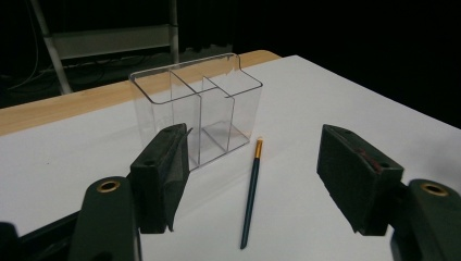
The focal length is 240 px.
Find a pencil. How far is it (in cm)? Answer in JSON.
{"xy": [254, 170], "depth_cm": 27.2}
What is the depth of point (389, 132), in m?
0.371
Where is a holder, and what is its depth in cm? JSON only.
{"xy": [199, 92], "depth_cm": 20.6}
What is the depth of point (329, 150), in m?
0.091
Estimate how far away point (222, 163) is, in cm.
28.2
